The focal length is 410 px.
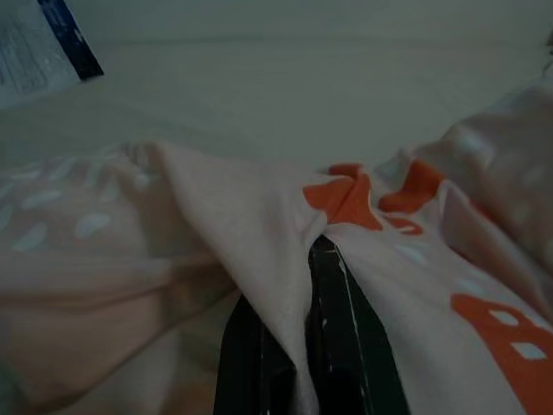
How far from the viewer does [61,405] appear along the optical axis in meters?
0.10

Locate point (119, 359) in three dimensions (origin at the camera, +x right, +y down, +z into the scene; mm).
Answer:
(-41, 39, 104)

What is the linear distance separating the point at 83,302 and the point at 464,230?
0.15 meters

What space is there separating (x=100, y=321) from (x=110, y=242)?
2.4 centimetres

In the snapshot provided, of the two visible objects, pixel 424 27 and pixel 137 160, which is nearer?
pixel 137 160

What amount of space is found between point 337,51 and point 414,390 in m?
0.91

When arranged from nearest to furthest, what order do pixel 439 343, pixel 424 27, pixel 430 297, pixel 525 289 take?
1. pixel 439 343
2. pixel 430 297
3. pixel 525 289
4. pixel 424 27

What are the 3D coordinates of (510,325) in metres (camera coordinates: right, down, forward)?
(0.065, 0.033, 0.113)

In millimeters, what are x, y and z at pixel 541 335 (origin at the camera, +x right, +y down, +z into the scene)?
(72, 35, 112)

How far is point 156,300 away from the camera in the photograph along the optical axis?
0.11m

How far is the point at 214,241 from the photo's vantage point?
8.7cm

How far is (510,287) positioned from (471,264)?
0.057ft

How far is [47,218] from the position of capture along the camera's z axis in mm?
131

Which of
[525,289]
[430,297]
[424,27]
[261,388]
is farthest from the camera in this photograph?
[424,27]

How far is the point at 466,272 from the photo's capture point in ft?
0.48

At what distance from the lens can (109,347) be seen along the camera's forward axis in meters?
0.10

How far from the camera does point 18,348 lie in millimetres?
103

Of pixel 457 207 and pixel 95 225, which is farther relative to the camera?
pixel 457 207

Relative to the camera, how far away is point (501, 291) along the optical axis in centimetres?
13.9

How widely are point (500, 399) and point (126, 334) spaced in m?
0.09

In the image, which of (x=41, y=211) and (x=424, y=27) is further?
(x=424, y=27)

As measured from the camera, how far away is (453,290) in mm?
126
